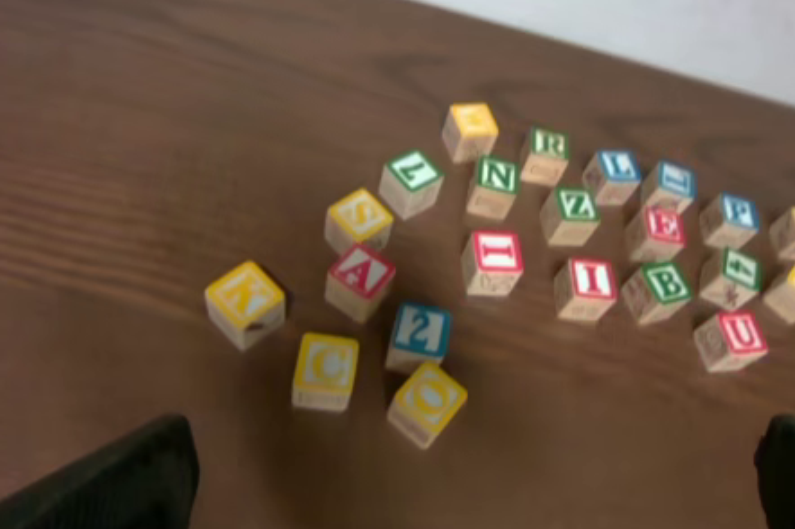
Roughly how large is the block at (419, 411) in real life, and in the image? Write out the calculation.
Physical span ≈ 3.8 cm
Opposite edges: (403, 432), (448, 376)
Span in the image = sqrt((448 - 403)^2 + (432 - 376)^2) = 72 px
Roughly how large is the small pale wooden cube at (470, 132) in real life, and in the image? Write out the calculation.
Physical span ≈ 4.3 cm
Opposite edges: (470, 103), (470, 161)
Span in the image = 161 - 103 = 58 px
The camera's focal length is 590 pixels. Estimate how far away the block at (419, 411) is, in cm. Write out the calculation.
Distance from the camera = focal length * physical span / span in the image = 590 * 3.8 / 72 = 31.1 cm
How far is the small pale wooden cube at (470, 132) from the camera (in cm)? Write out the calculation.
Distance from the camera = focal length * physical span / span in the image = 590 * 4.3 / 58 = 43.7 cm
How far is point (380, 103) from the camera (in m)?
0.459
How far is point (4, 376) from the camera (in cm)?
28.6
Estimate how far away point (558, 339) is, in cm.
38.3
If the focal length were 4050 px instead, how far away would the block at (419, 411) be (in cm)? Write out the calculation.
Distance from the camera = focal length * physical span / span in the image = 4050 * 3.8 / 72 = 213.8 cm
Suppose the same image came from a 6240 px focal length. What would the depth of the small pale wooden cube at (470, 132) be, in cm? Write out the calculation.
Distance from the camera = focal length * physical span / span in the image = 6240 * 4.3 / 58 = 462.6 cm
